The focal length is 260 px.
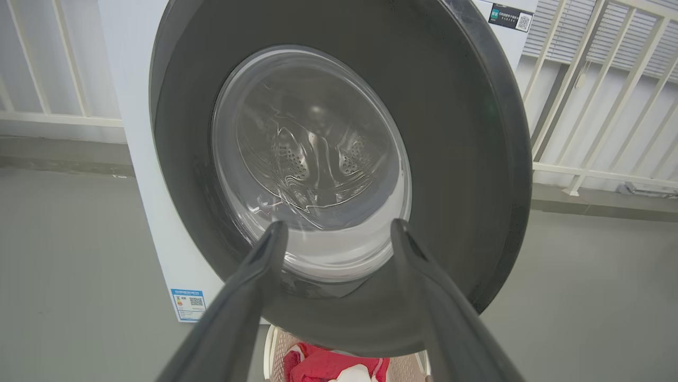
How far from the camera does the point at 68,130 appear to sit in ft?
3.782

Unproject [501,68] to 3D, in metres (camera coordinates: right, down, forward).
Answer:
(0.106, -0.078, 0.168)

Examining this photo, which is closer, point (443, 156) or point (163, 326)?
point (443, 156)

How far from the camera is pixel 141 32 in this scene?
0.324 meters

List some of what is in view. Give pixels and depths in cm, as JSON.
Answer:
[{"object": "door", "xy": [450, 159], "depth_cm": 21.2}]

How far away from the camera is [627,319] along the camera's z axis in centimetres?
74.4

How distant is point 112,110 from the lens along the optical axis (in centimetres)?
106.9

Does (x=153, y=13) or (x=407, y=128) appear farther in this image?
(x=153, y=13)

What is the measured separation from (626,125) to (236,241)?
1.926 meters

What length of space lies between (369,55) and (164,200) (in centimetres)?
42.1

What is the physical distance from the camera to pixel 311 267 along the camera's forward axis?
1.204 feet

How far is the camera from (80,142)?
3.929ft

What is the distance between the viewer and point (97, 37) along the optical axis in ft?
3.034

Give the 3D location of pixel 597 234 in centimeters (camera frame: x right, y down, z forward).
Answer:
(122.3, 22.5, 119.1)

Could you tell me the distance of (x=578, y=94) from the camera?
1242 mm

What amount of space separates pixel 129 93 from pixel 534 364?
0.975 m

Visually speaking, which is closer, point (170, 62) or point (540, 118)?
point (170, 62)

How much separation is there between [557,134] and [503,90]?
1618 millimetres
